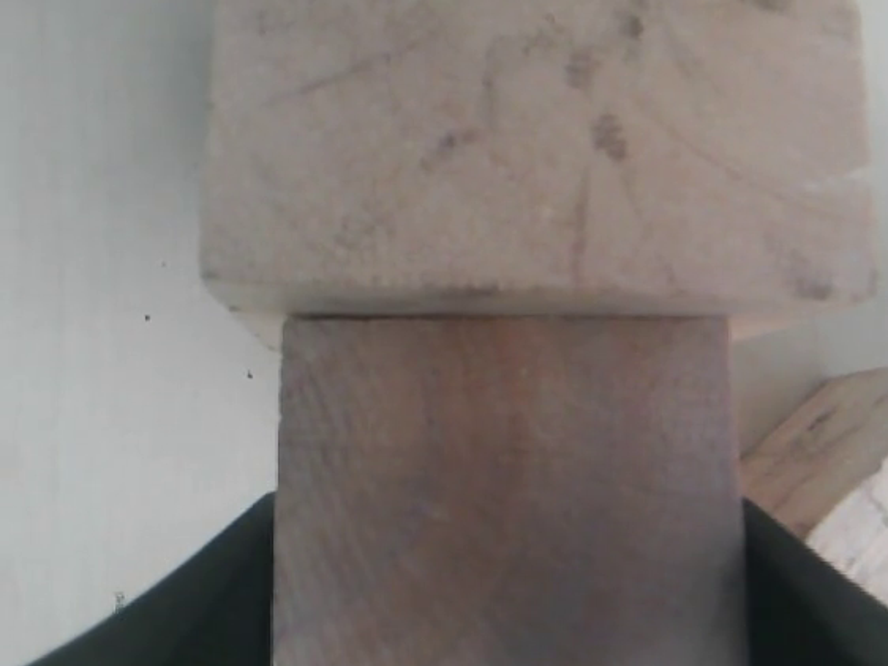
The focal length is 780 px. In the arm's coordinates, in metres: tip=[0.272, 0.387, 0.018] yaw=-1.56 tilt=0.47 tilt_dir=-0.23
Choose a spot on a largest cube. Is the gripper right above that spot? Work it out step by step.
Largest cube: at (539, 144)
Where the gripper would land: (499, 542)
Gap right in the image ≈ 0.000 m
Gap up in the image ≈ 0.051 m
Image right, in the arm's axes = (cos(yaw), sin(yaw)) = (cos(-1.56), sin(-1.56)) = (0.011, -1.000)
Image up, in the arm's axes = (-sin(yaw), cos(yaw)) = (1.000, 0.011)
Move = gap right · image right + gap up · image up = 0.000 · (0.011, -1.000) + 0.051 · (1.000, 0.011) = (0.051, 0.001) m
Goal = tip + move = (0.272, 0.387) + (0.051, 0.001) = (0.323, 0.388) m
Distance to move = √(0.051² + 0.001²) = 0.051 m
Lined up (within 0.02 m)? 0.051 ≥ 0.02, so no
